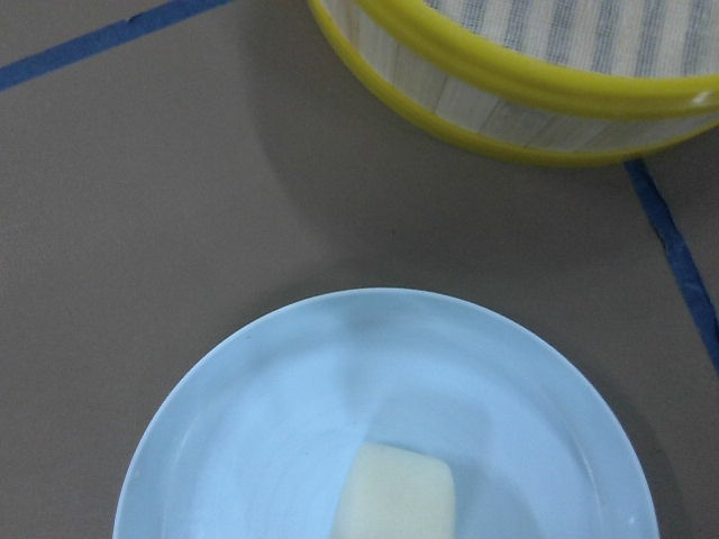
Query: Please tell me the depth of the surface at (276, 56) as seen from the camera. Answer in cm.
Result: 21 cm.
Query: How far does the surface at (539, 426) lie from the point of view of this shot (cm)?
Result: 19 cm.
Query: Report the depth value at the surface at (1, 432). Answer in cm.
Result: 20 cm.
